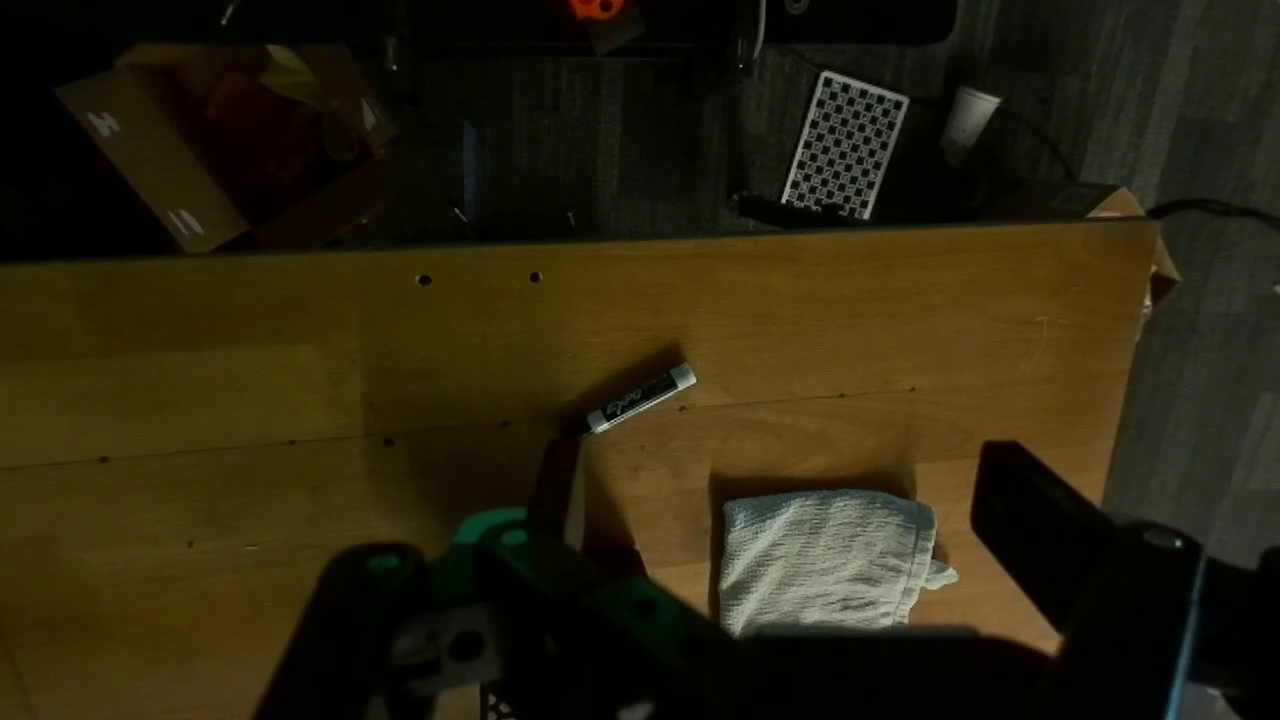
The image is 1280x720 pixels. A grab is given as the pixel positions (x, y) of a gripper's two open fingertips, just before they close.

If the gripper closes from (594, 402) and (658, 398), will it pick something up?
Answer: No

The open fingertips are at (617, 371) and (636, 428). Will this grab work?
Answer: Yes

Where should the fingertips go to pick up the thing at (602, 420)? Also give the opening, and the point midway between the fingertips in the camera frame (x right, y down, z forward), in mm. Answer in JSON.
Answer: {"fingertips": [[628, 376], [648, 412]], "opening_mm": 36, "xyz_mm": [-4, 25, 598]}

